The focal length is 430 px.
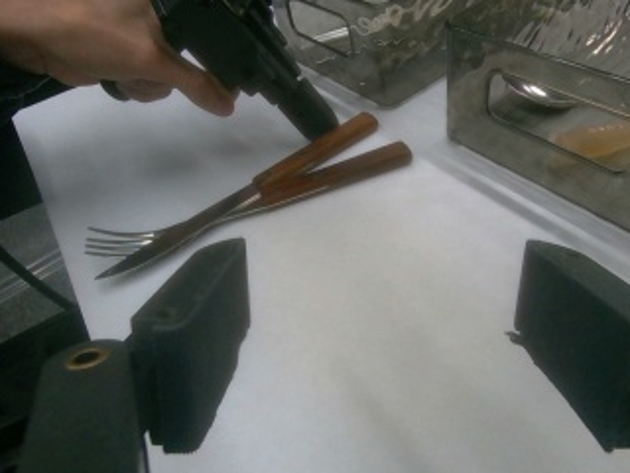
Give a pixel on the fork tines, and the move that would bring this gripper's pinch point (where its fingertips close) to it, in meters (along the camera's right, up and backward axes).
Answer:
(115, 239), offset (-0.144, 0.005, -0.171)

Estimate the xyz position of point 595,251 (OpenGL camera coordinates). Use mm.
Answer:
(140, -7, -204)

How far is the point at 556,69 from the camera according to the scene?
0.610 ft

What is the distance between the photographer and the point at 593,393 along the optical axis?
0.243ft

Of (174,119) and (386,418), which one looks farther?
(174,119)

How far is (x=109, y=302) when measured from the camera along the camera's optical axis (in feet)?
0.81

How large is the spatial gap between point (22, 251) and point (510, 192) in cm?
136.9

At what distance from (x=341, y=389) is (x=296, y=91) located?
186mm

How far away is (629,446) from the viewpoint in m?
0.07

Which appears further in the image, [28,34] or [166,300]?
[28,34]

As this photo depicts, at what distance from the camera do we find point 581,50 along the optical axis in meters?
0.32

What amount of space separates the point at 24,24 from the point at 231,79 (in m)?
0.11

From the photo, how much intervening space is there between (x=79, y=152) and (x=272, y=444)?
0.971 feet

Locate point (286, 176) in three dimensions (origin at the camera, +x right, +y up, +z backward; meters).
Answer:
(-0.018, 0.039, -0.281)

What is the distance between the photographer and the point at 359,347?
0.647 feet

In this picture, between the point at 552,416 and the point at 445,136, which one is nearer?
the point at 552,416

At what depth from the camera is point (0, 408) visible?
0.27 m

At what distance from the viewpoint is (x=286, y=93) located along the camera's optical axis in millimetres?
273
